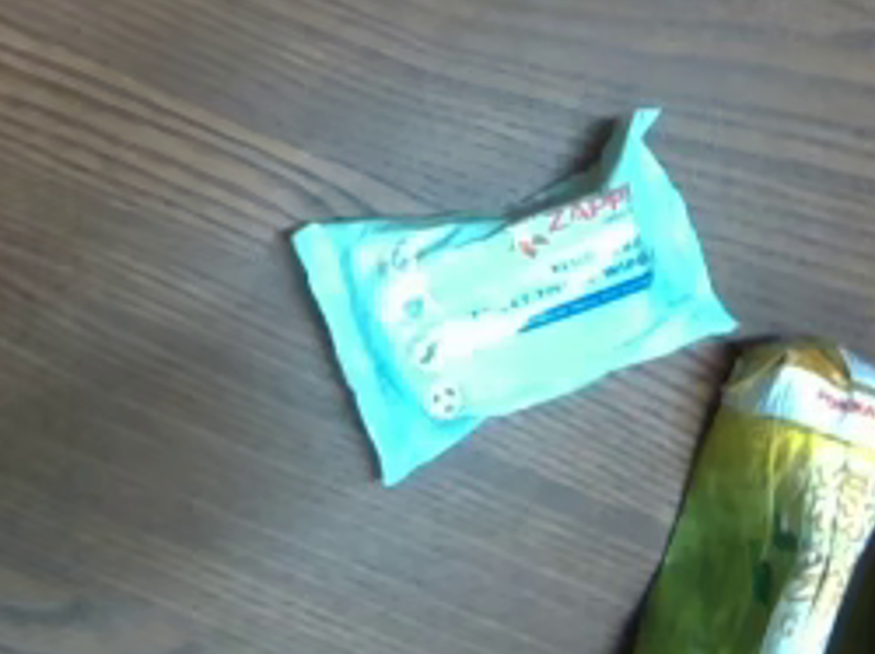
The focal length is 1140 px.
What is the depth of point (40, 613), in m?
0.363
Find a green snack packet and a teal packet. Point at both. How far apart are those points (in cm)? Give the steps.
Green snack packet: pixel (820, 428), depth ~ 34.1 cm
Teal packet: pixel (488, 313), depth ~ 35.0 cm
Gap in the image plane ~ 10.5 cm
Depth gap = 35.0 - 34.1 = 0.9 cm
Distance = sqrt(gap in the image plane**2 + depth gap**2) = sqrt(10.5**2 + 0.9**2) = 10.5 cm
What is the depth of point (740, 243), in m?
0.390
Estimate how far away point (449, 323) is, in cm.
35.1
